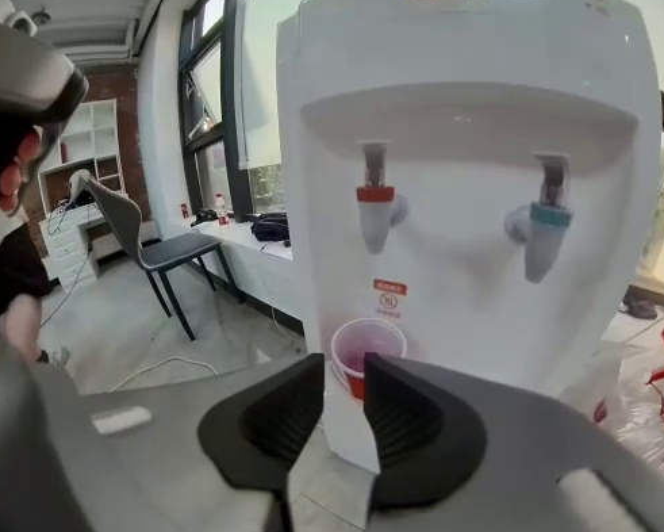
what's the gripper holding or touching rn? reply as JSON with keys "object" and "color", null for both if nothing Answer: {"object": "cup", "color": "red"}
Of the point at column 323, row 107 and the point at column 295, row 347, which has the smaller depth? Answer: point at column 323, row 107
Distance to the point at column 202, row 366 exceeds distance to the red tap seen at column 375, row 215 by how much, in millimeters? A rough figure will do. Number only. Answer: 658
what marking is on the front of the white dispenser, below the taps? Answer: There's a small red and white warning label with a round symbol on it.
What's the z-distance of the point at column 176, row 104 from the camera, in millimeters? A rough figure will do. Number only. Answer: 1337
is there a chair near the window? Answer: Yes, a dark grey chair stands near the window.
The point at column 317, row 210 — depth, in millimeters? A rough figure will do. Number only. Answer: 181
